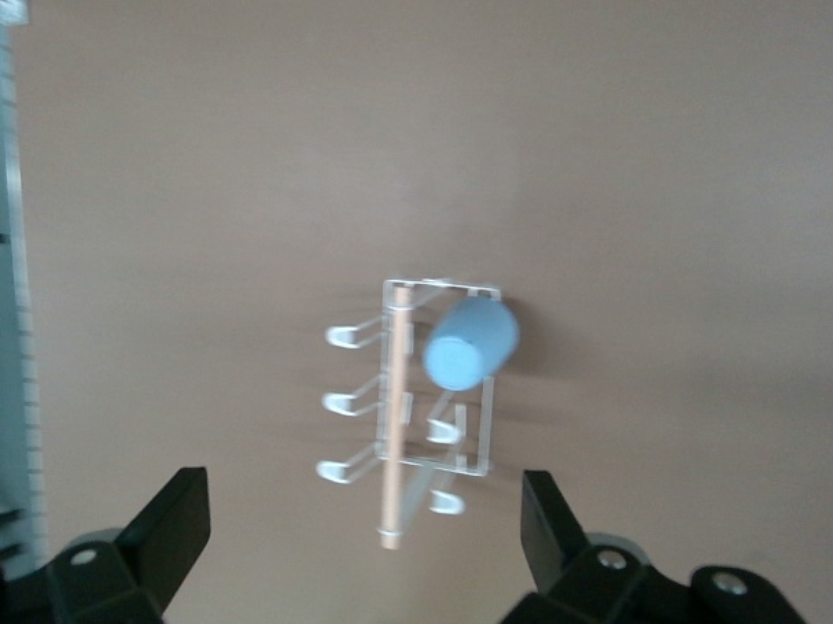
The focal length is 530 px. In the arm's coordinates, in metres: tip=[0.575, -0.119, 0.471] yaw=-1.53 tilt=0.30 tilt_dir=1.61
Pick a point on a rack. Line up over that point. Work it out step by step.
Rack: pixel (397, 418)
Going straight down, the gripper lands at: (502, 329)
Gap right in the picture ≈ -0.087 m
Gap up in the picture ≈ -0.075 m
Picture right, in the arm's axes = (cos(yaw), sin(yaw)) = (cos(-1.53), sin(-1.53)) = (0.041, -0.999)
Picture up, in the arm's axes = (-sin(yaw), cos(yaw)) = (0.999, 0.041)
Move = gap right * picture right + gap up * picture up = -0.087 * (0.041, -0.999) + (-0.075) * (0.999, 0.041) = (-0.078, 0.084) m
New position = tip + move = (0.575, -0.119) + (-0.078, 0.084) = (0.497, -0.035) m
Distance to move = sqrt((-0.078)^2 + 0.084^2) = 0.115 m
Lined up already (within 0.02 m)? 0.115 >= 0.02, so no
